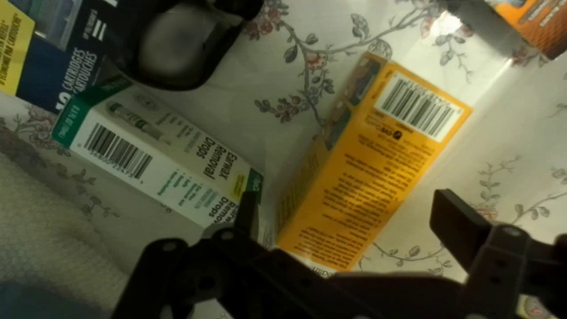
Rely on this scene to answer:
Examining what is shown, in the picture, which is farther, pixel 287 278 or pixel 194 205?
pixel 194 205

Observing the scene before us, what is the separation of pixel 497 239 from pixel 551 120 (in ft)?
0.432

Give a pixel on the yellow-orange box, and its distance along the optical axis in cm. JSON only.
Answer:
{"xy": [354, 177], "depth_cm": 16.5}

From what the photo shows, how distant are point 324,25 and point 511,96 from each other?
0.385ft

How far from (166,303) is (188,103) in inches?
5.28

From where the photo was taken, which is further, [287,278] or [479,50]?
[479,50]

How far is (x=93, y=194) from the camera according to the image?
211mm

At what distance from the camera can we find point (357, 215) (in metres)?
0.174

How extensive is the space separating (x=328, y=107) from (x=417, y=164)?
0.062 meters

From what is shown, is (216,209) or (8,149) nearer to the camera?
(216,209)

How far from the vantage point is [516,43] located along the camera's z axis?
7.02 inches

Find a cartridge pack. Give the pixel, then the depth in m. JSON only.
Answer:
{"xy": [49, 57], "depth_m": 0.164}

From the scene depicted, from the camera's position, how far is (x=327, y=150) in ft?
0.554

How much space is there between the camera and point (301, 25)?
0.578 ft

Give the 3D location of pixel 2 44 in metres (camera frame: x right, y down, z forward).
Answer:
(-0.139, -0.058, 0.160)

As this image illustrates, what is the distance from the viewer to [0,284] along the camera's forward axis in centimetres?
16.8

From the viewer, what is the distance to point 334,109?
0.625ft

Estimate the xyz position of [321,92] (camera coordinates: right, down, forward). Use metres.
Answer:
(0.021, -0.041, 0.191)

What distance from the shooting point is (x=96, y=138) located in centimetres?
15.3
